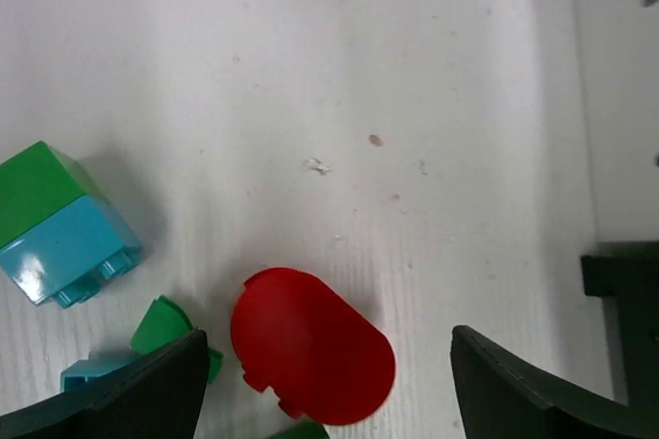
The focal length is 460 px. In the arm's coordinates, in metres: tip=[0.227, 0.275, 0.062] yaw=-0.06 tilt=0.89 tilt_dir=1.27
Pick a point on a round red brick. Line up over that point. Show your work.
Round red brick: pixel (310, 359)
Spot straight below the gripper: (324, 336)
Offset right in the image ≈ -0.005 m
Offset up in the image ≈ -0.007 m
Image right, in the arm's axes = (cos(yaw), sin(yaw)) = (cos(-0.06), sin(-0.06)) = (0.998, -0.060)
Image up, in the arm's axes = (-sin(yaw), cos(yaw)) = (0.060, 0.998)
Move = offset right * image right + offset up * image up = -0.005 * (0.998, -0.060) + (-0.007) * (0.060, 0.998) = (-0.005, -0.007) m
New position = tip + move = (0.227, 0.275) + (-0.005, -0.007) = (0.222, 0.268) m
Length of the move = sqrt((-0.005)^2 + (-0.007)^2) = 0.009 m
Lined up already (within 0.02 m)? 0.009 < 0.02, so yes
